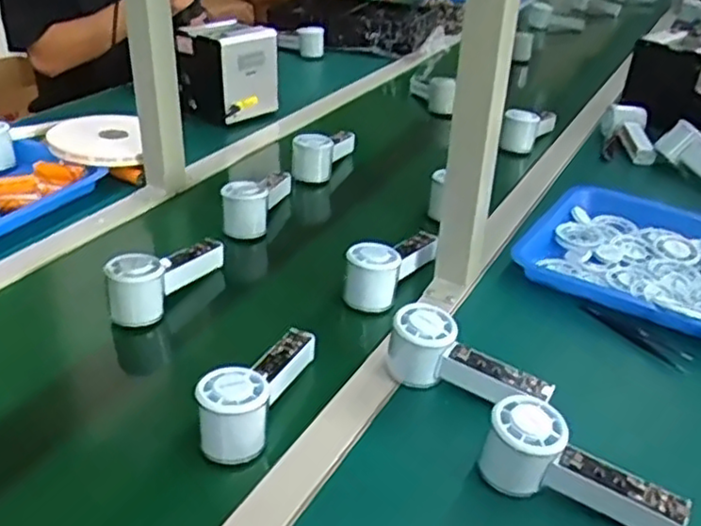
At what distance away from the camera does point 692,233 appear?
923mm

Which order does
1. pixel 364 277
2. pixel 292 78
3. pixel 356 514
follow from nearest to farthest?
1. pixel 356 514
2. pixel 364 277
3. pixel 292 78

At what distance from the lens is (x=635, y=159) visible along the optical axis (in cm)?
110.8

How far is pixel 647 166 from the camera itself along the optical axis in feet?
3.538

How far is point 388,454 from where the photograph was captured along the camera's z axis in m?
0.546

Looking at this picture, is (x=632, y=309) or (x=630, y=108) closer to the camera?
(x=632, y=309)

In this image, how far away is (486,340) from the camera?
76.1 cm

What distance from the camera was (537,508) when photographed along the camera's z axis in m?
0.539

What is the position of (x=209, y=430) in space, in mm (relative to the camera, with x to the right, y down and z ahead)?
(-112, 133, 556)

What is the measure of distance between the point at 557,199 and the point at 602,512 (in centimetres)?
59.2

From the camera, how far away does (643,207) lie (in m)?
0.920

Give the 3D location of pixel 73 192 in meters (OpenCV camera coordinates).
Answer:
(-0.369, -0.093, 0.929)

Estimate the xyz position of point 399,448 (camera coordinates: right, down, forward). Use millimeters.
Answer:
(39, 147, 553)

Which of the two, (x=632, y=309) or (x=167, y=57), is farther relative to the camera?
(x=167, y=57)

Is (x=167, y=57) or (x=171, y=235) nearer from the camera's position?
(x=167, y=57)

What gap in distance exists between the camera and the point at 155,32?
2.796ft

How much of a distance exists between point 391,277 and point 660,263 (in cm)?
34.5

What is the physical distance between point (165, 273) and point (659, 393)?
1.668ft

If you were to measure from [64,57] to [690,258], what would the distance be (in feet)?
3.724

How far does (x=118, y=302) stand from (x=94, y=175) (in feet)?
1.051

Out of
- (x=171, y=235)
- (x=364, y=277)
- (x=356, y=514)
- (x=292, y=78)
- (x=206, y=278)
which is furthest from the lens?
(x=292, y=78)

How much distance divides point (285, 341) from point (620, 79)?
0.830 meters

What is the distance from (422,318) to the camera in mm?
632
